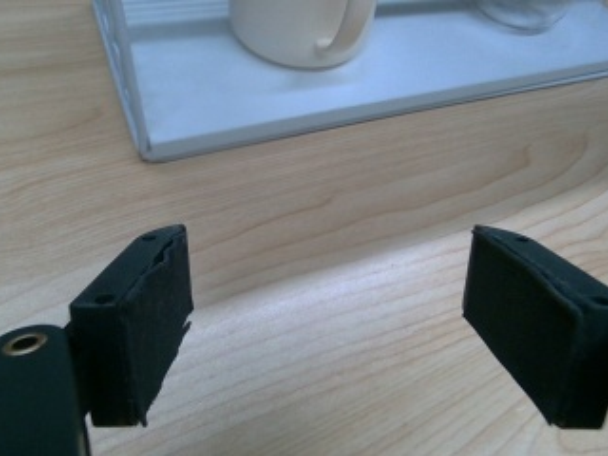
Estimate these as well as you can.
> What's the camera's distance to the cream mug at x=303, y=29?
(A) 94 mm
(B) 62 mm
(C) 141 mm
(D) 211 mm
(D) 211 mm
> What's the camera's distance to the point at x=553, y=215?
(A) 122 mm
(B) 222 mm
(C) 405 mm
(B) 222 mm
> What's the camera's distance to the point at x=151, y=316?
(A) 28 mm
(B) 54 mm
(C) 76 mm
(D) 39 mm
(C) 76 mm
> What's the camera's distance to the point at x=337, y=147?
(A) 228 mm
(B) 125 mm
(A) 228 mm
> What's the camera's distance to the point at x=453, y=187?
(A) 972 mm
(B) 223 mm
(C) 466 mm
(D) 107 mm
(B) 223 mm
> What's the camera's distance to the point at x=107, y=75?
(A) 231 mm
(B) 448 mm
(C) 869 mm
(A) 231 mm
